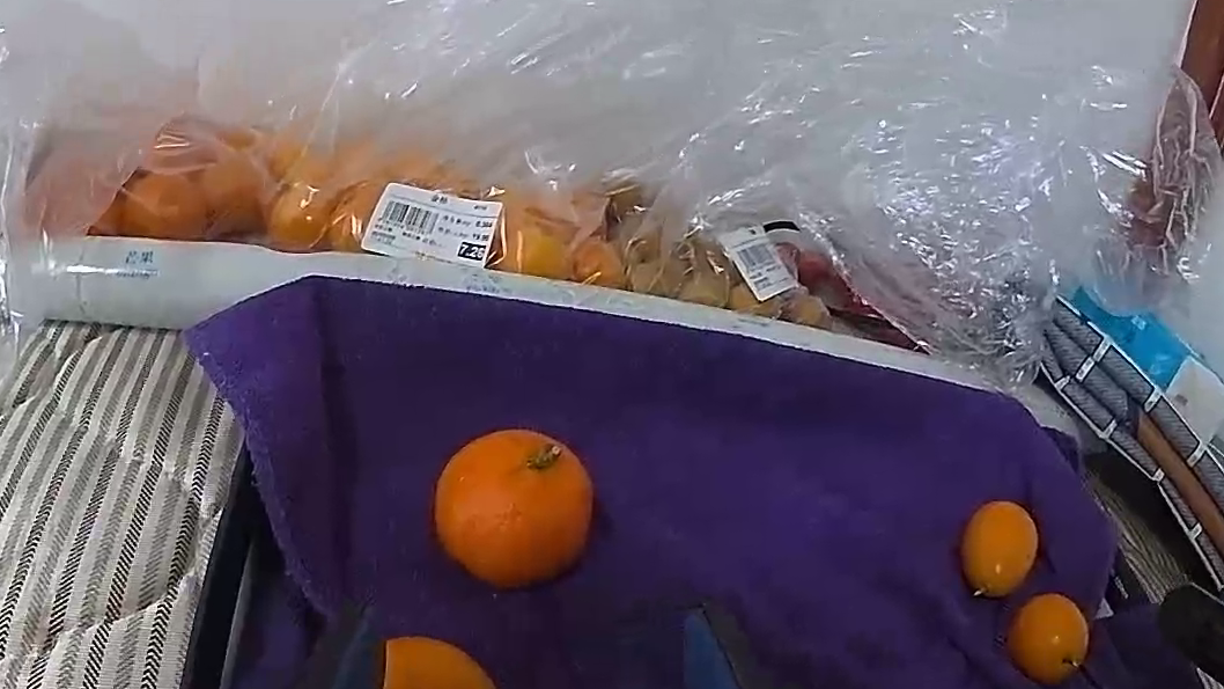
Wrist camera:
**Question:** In this image, would the large round orange @ (x=517, y=490) be right or left of the purple terry towel @ (x=806, y=490)?
**Answer:** left

**Question:** Is the large round orange @ (x=517, y=490) too wide to fit between gripper fingers that open to 3 centimeters? Reply YES or NO.
**Answer:** YES

